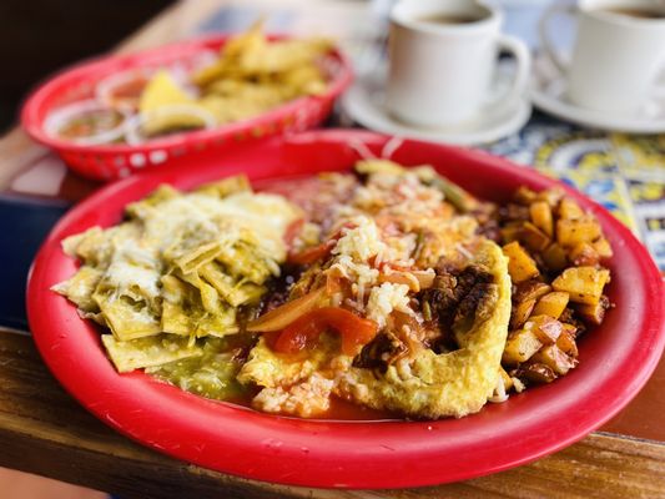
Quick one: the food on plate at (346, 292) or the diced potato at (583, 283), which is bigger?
The food on plate, I'd say.
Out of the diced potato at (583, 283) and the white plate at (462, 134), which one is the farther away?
The white plate is the farther one.
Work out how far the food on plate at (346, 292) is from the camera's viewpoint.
Estimated at 47.0cm.
